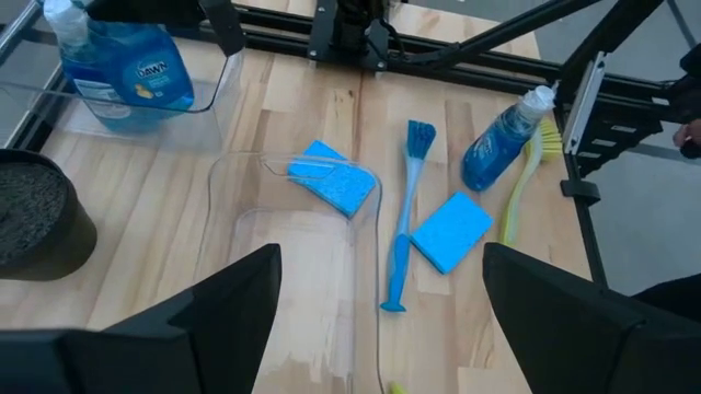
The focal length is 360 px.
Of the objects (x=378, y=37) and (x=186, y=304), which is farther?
(x=378, y=37)

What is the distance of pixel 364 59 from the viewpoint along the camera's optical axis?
55.5 centimetres

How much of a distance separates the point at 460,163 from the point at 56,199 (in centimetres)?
47.6

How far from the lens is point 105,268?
0.383 metres

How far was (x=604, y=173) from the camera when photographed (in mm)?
1668

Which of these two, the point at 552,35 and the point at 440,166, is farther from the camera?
the point at 552,35

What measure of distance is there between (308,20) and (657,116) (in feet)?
2.075

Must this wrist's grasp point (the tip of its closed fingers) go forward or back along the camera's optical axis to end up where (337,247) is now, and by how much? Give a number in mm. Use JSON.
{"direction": "forward", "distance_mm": 324}

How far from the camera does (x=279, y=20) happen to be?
0.571 metres

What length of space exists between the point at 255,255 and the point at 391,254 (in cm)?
34.9

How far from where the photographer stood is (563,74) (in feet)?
1.871

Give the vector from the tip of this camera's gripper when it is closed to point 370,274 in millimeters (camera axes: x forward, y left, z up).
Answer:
(317, -11, -70)

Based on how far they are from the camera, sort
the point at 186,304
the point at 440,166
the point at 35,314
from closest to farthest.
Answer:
the point at 186,304 → the point at 35,314 → the point at 440,166

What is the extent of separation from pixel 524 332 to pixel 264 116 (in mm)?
477

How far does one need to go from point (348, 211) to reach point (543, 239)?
0.896 ft

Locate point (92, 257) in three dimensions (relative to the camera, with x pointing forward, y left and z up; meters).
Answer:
(0.386, 0.287, -0.063)

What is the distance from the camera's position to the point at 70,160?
0.431 metres

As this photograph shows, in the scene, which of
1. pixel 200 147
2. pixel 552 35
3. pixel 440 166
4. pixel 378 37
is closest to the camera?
pixel 200 147

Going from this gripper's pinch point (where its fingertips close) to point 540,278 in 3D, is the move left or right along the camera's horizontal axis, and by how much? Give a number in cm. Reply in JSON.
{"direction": "right", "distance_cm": 3.2}

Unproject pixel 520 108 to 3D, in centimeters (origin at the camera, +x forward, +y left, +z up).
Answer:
(39.0, -18.5, 10.1)

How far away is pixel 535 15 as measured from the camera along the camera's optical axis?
0.476 meters

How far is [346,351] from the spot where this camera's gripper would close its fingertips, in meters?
0.310

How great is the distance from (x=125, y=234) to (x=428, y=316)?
362 mm

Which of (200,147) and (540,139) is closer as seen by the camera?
(200,147)

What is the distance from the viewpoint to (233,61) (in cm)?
41.6

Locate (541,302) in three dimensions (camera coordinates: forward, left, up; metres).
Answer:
(0.078, -0.042, -0.023)

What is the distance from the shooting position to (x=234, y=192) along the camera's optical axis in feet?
1.463
